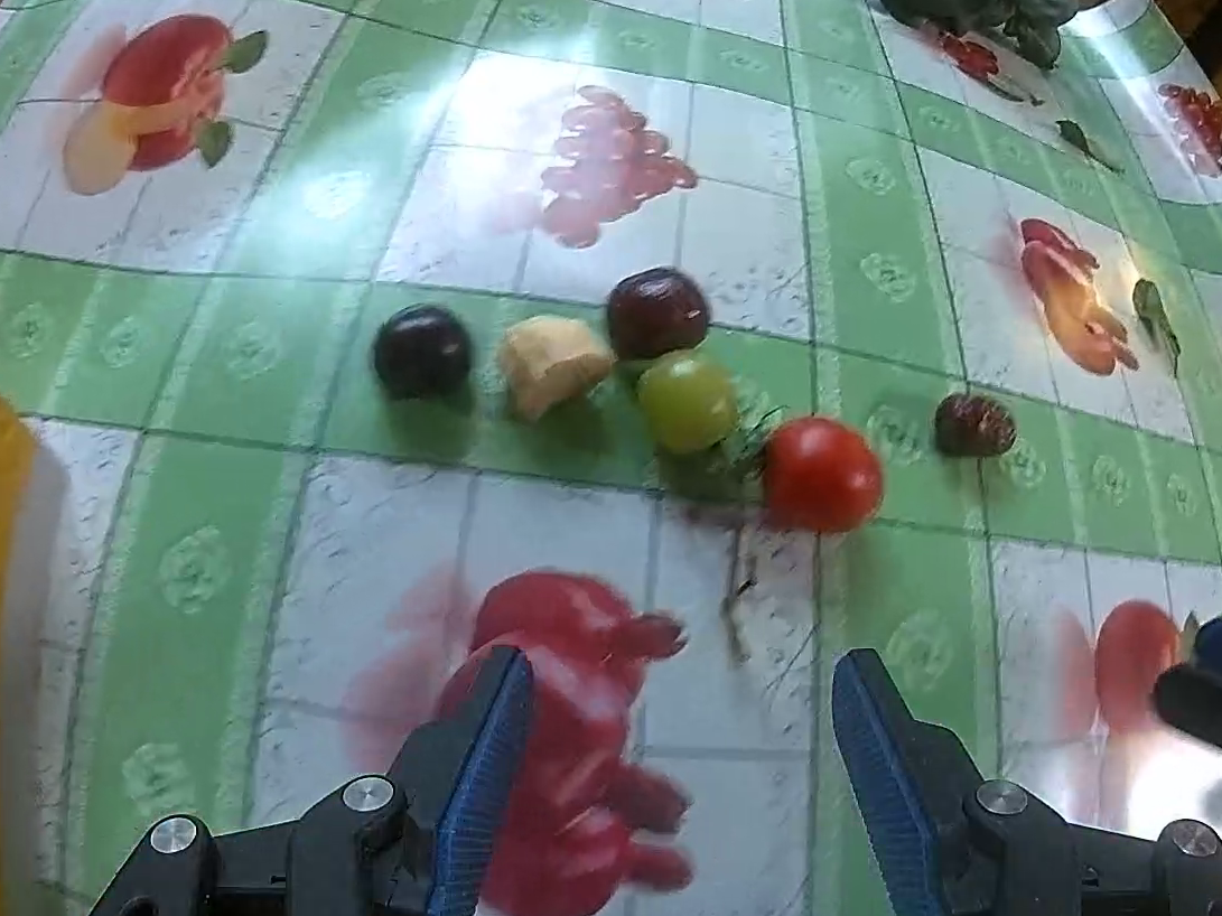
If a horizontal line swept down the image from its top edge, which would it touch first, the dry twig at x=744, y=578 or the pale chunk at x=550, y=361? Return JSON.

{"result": "the pale chunk"}

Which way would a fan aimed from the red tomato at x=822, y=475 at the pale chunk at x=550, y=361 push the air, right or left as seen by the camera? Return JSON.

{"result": "left"}

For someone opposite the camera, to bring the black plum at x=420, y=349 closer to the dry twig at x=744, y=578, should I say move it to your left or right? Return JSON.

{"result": "left"}

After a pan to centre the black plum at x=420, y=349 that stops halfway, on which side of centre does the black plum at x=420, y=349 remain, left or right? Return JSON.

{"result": "left"}

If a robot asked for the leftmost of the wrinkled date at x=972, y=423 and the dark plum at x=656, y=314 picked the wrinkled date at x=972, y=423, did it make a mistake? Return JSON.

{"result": "yes"}

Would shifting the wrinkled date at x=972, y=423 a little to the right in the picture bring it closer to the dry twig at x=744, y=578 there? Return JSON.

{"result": "no"}

